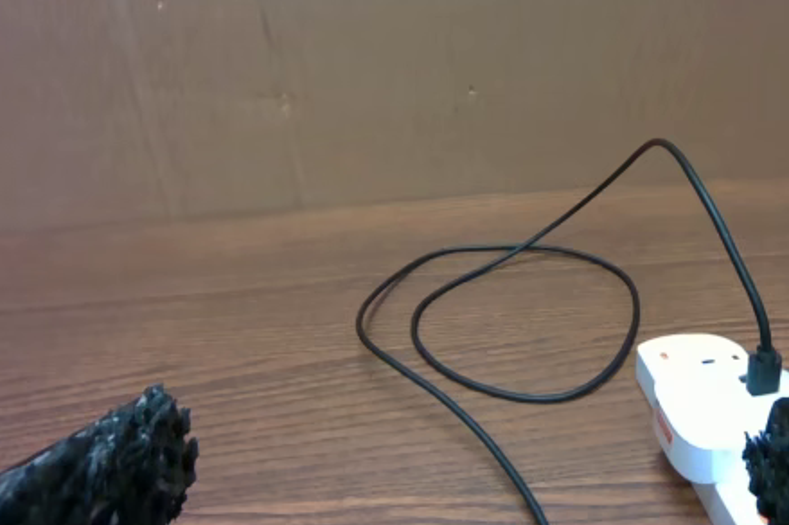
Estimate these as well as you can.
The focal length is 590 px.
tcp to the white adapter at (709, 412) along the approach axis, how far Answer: ~5.1 in.
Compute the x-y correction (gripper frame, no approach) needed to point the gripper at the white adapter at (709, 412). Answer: Right by 4.0 in, down by 4.8 in.
